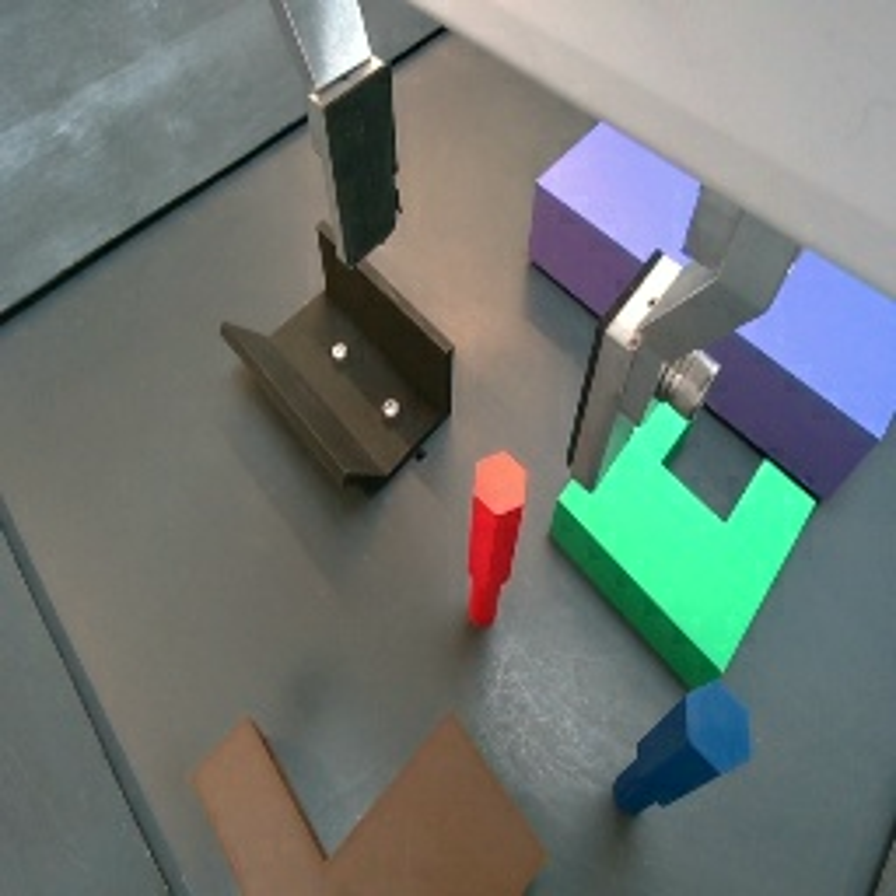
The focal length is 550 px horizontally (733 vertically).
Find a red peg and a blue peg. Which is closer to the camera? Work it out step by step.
Red peg: at (495, 537), depth ~ 22.0 cm
Blue peg: at (684, 747), depth ~ 17.7 cm
Compare the depths: 17.7 < 22.0
Answer: blue peg
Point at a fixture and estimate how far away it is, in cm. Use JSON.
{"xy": [344, 369], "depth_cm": 36.2}
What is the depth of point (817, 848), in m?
0.249
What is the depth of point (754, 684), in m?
0.280
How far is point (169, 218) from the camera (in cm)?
43.8
